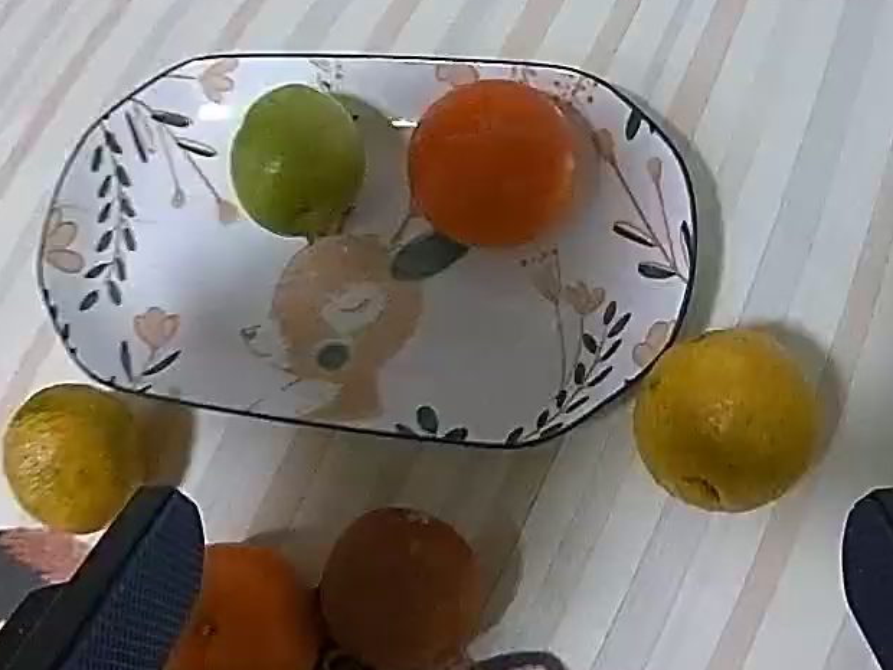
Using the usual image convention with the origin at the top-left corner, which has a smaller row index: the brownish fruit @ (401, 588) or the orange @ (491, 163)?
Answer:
the orange
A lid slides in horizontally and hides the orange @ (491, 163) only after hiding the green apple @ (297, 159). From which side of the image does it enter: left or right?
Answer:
left
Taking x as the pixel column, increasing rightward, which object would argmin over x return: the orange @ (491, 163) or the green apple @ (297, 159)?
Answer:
the green apple
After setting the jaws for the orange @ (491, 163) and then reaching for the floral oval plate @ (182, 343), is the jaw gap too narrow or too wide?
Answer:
too narrow
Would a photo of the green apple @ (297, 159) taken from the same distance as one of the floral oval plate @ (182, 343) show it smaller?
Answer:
yes
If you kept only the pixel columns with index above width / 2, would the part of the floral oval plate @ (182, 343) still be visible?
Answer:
no
